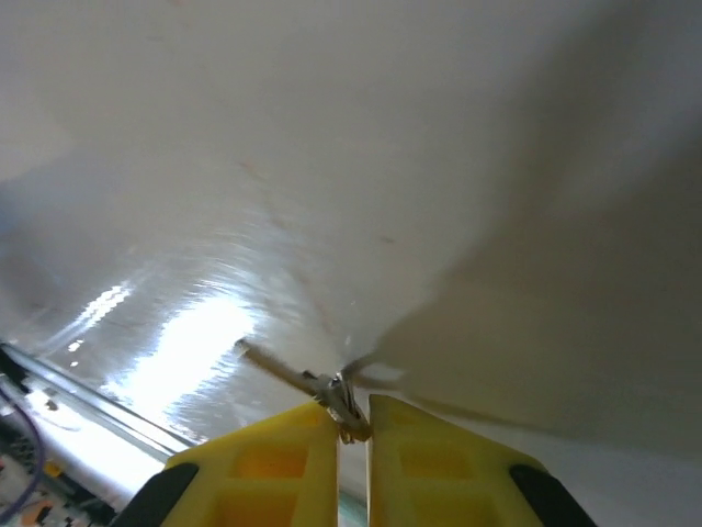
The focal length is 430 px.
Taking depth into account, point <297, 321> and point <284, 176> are 35 mm apart.
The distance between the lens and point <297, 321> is 91 mm.
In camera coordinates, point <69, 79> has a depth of 78 mm.
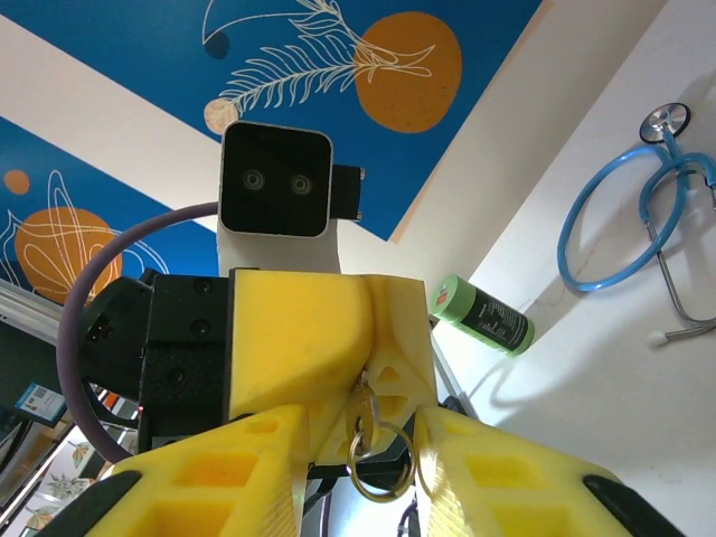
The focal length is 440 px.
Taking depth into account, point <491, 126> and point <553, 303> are 310 mm apart.
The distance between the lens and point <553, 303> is 473 mm.
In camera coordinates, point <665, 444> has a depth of 299 mm.
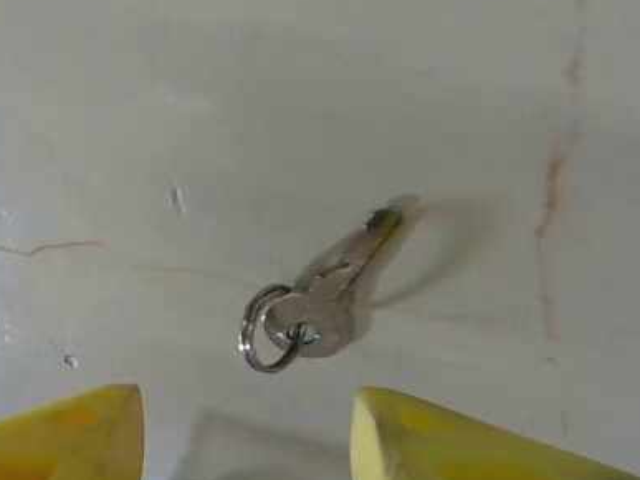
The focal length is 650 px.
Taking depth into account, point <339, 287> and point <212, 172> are 29 mm apart.
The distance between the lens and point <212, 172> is 106 mm.
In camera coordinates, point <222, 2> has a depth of 92 mm.
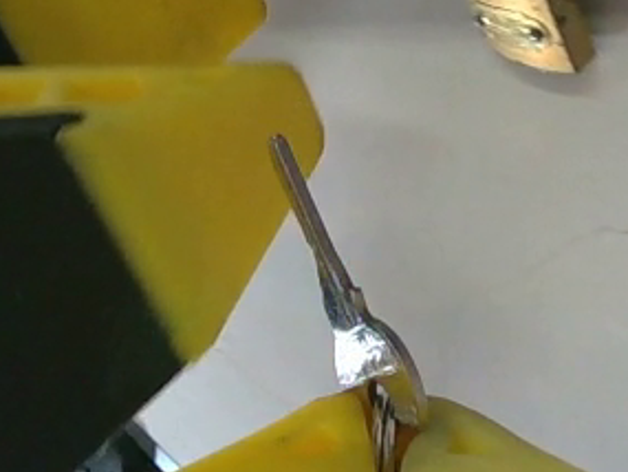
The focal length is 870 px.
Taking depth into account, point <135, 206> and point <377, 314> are 160 mm apart.
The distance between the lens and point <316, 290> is 280 mm.
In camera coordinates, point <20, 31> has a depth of 190 mm.
